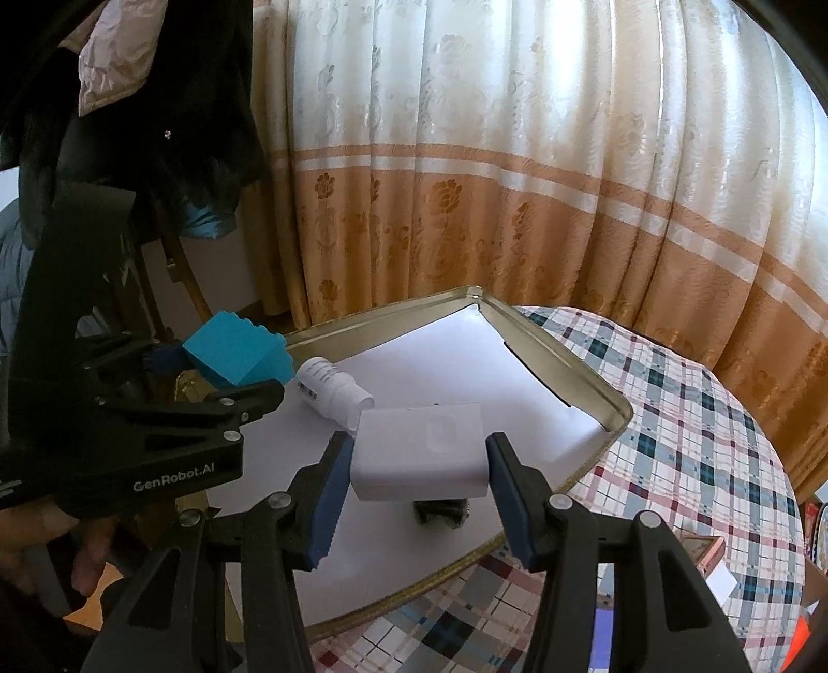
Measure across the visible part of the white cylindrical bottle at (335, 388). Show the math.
True size ≈ 3.4 cm
Endpoints: (318, 413), (346, 372)
Apparent size = √((346 − 318)² + (413 − 372)²) = 50 px
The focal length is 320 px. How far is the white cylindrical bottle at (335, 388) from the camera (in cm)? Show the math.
Depth = focal length × true size / apparent size = 320 × 3.4 / 50 = 21.8 cm
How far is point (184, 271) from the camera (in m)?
0.65
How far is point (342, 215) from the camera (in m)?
0.84
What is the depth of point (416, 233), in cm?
67.3
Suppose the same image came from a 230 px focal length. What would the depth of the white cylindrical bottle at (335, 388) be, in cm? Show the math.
Depth = focal length × true size / apparent size = 230 × 3.4 / 50 = 15.6 cm
